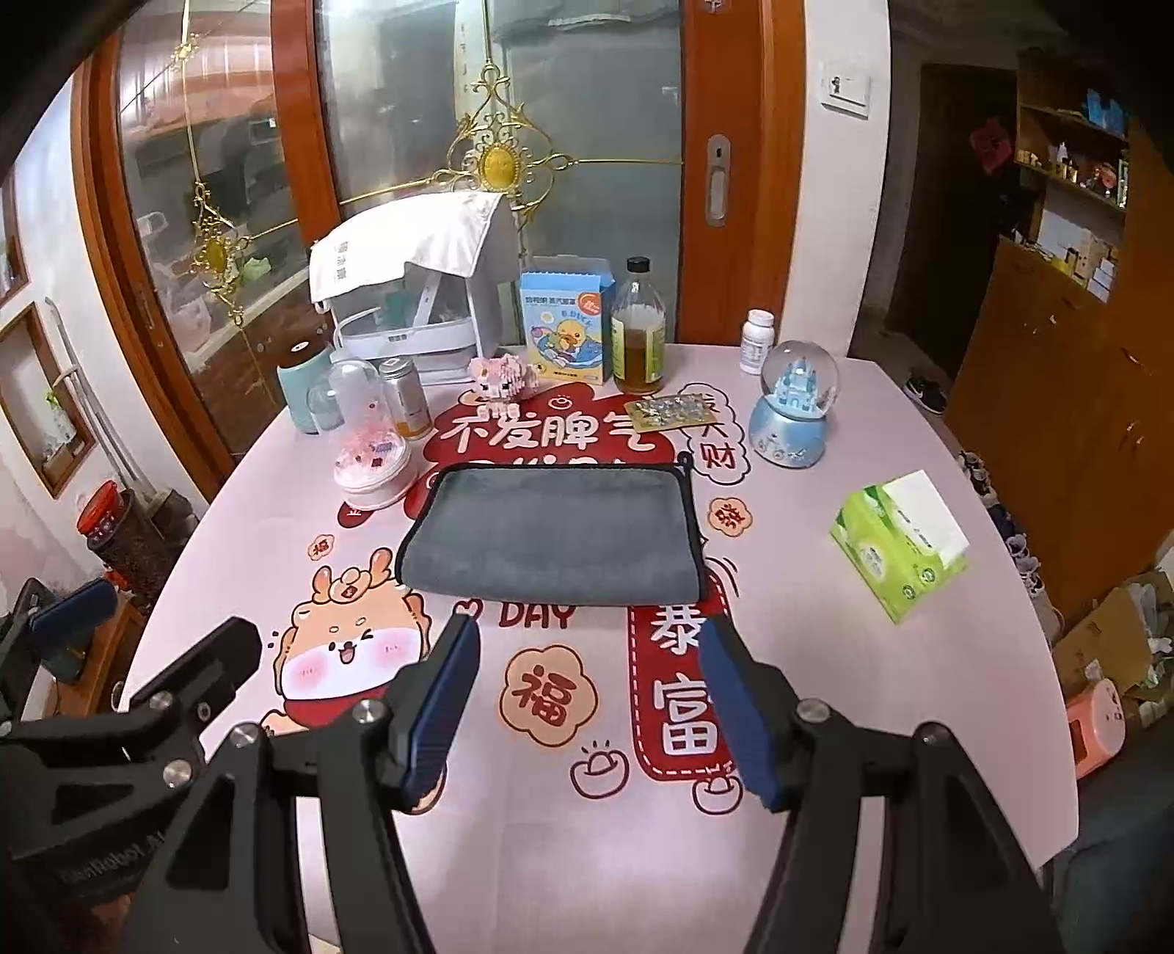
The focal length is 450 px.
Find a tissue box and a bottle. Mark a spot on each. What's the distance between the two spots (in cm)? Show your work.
Tissue box: pixel (899, 531), depth: about 36.3 cm
Bottle: pixel (637, 316), depth: about 55.7 cm
Gap in the image plane: about 36.4 cm
Depth gap = 55.7 - 36.3 = 19.4 cm
Total distance = sqrt(gap in the image plane^2 + depth gap^2) = sqrt(36.4^2 + 19.4^2) = 41.2 cm
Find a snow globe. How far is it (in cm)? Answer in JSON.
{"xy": [800, 379], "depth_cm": 46.7}
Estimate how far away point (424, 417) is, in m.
0.587
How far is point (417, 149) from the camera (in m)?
0.534
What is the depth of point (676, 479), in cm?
50.3
